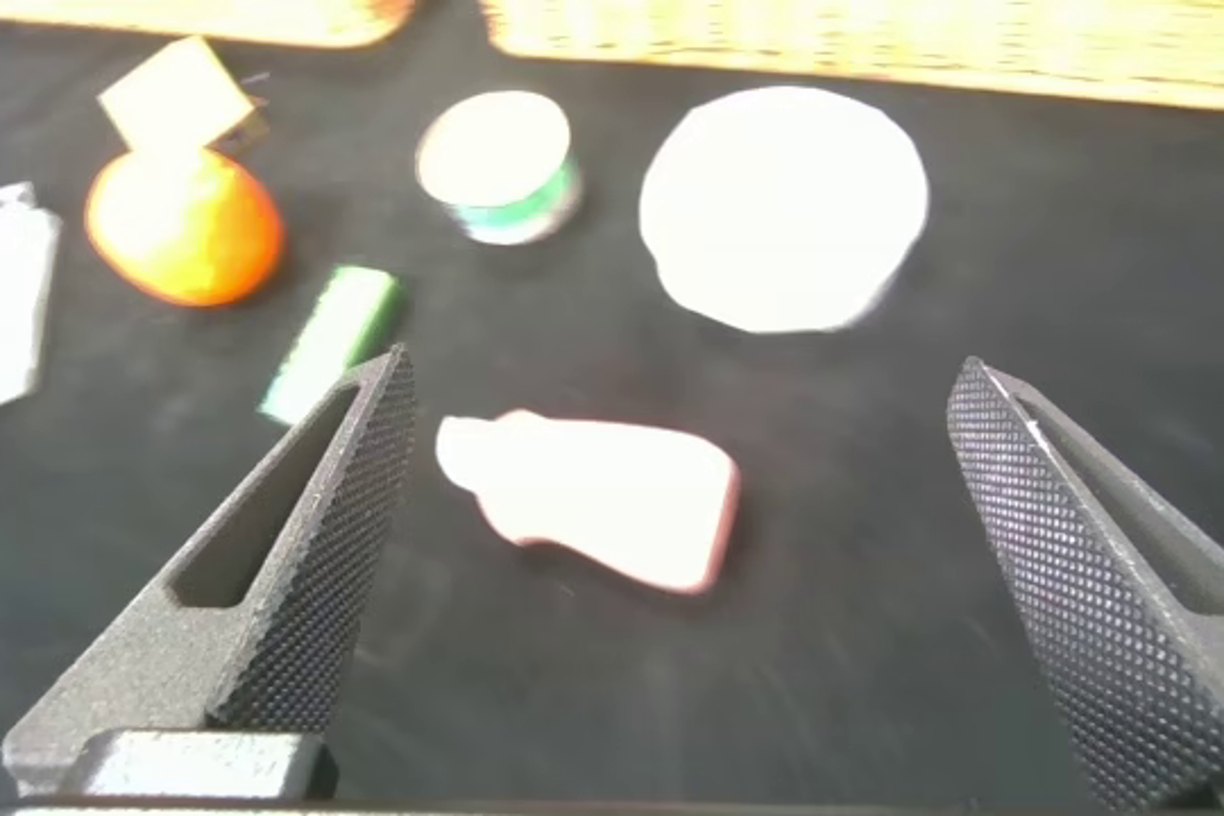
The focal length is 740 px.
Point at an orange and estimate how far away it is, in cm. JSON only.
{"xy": [182, 218], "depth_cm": 33.7}
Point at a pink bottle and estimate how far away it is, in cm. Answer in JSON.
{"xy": [610, 488], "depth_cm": 27.0}
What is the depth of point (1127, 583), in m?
0.085
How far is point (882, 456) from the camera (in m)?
0.277
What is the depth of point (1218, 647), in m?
0.076
